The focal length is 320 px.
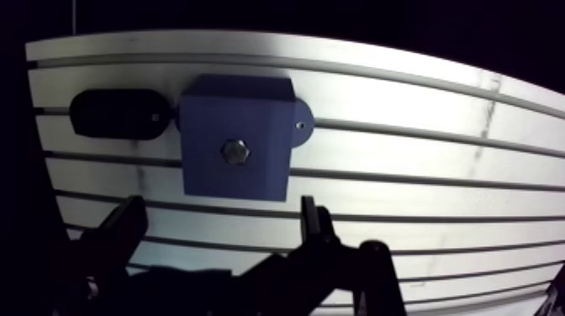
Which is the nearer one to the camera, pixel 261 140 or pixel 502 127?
pixel 261 140

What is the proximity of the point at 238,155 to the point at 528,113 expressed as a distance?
30.6 cm

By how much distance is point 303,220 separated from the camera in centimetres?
14.6

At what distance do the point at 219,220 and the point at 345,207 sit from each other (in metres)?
0.13

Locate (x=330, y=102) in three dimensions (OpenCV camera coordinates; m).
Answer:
(0.043, -0.055, 0.268)

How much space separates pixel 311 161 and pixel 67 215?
29.4 centimetres

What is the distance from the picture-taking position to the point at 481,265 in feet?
1.23

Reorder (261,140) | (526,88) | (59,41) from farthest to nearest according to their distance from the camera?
(526,88) > (59,41) > (261,140)

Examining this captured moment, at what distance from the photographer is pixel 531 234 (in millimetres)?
353

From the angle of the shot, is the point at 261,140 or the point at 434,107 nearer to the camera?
the point at 261,140

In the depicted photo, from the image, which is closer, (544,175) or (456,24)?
(456,24)

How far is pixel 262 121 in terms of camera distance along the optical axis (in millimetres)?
203

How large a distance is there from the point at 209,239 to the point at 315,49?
22.3 cm

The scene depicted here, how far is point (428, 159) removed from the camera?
29.4 centimetres

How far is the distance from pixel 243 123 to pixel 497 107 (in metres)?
0.25

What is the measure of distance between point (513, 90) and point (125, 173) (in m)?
0.40

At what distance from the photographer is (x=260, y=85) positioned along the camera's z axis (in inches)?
9.02

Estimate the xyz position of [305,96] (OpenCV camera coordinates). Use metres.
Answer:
(0.022, -0.059, 0.265)

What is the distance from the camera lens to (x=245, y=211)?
0.33 m

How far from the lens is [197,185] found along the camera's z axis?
0.22 metres

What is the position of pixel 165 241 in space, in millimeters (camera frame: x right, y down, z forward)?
(-129, 85, 344)

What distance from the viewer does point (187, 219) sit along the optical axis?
32.6 centimetres

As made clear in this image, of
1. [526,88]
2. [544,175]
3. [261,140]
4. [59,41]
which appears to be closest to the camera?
[261,140]
